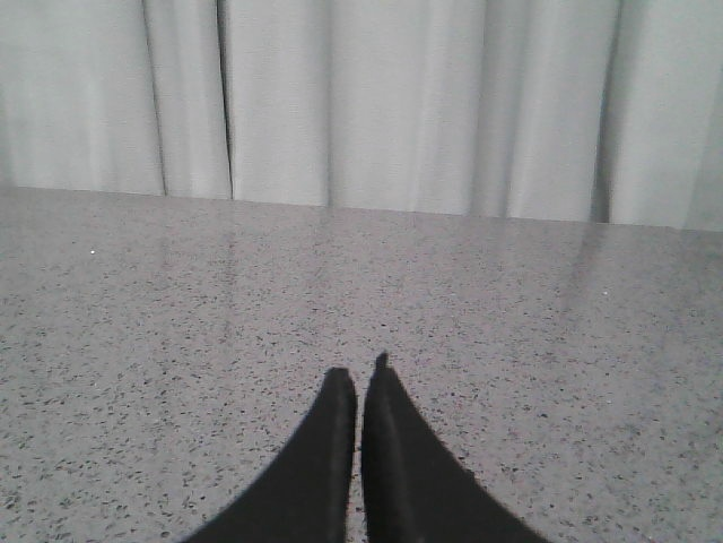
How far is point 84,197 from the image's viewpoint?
599 millimetres

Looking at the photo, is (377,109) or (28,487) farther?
(377,109)

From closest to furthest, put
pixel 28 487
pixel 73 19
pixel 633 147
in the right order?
pixel 28 487 → pixel 73 19 → pixel 633 147

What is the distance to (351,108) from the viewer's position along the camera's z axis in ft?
2.00

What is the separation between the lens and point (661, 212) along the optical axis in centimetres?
61.6

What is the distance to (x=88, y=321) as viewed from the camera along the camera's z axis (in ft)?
1.14

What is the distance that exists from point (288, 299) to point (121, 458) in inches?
6.61

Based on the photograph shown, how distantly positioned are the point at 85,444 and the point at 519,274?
1.101 ft

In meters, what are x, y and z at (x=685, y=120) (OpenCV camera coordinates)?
(0.331, -0.132, 0.577)

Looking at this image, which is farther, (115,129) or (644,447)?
(115,129)

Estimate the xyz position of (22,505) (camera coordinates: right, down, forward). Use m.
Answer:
(-0.129, 0.097, 0.212)

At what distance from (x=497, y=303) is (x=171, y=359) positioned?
225 millimetres

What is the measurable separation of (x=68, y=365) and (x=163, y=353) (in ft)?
0.16

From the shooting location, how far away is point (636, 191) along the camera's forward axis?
61.3cm

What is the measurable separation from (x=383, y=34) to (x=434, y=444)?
55.6cm

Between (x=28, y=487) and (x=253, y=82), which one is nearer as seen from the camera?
(x=28, y=487)

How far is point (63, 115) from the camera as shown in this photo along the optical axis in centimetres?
59.5

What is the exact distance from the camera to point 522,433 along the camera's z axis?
267 millimetres

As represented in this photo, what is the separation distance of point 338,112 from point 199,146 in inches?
6.05

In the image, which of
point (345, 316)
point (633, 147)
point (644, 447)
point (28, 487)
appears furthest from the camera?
point (633, 147)

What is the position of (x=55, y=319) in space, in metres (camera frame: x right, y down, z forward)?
(-0.189, 0.043, 0.347)

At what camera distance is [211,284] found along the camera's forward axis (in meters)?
0.41

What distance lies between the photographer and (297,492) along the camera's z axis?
70mm
